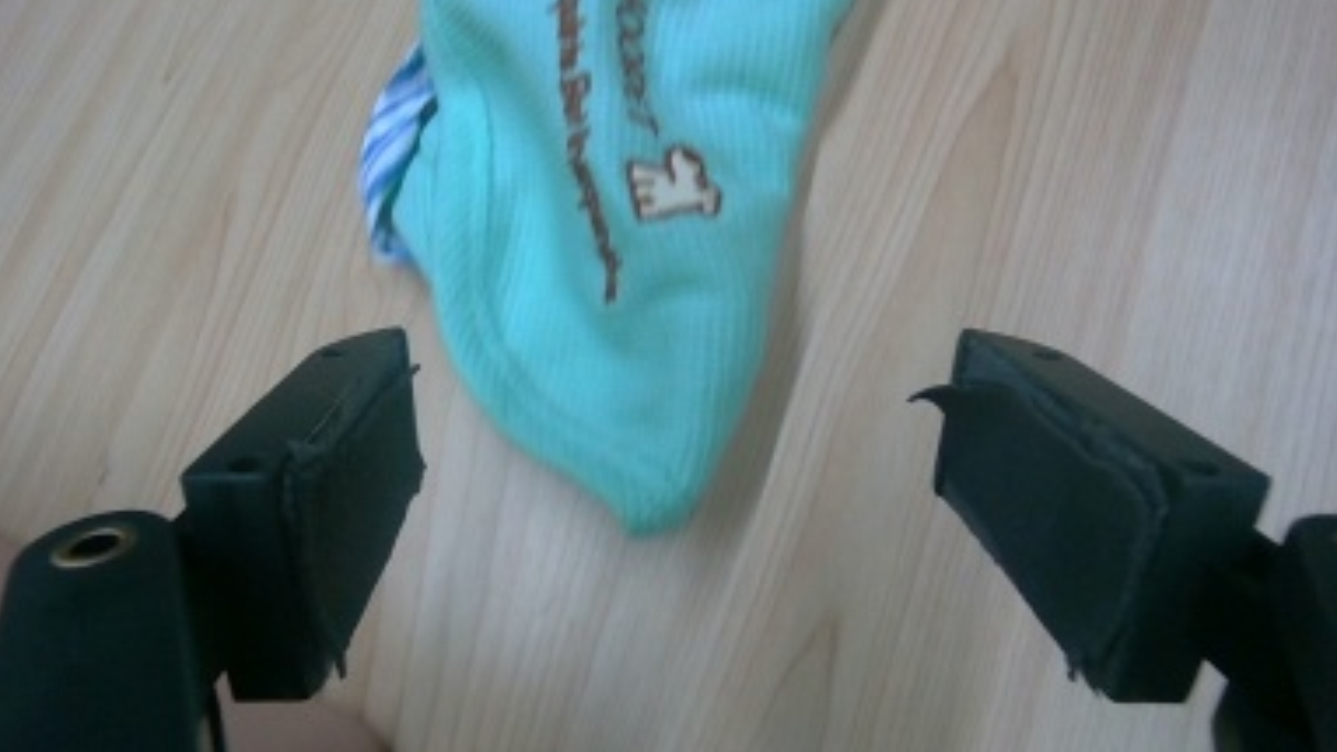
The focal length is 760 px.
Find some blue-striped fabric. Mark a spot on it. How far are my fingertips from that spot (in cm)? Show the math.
Where the fingertips would meet: pixel (691, 402), depth ≈ 11.2 cm
Blue-striped fabric: pixel (407, 99), depth ≈ 22.7 cm
Forward = object depth − fingertip depth = 22.7 − 11.2 = 11.5 cm
Right of the fingertips ≈ -7.5 cm
Down from the fingertips ≈ -8.9 cm
Straight-line distance = √(forward² + right² + down²) = √(11.5² + (-7.5)² + (-8.9)²) = 16.4 cm
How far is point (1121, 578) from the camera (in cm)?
7.2
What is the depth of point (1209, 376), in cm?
15.9
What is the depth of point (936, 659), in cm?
16.2
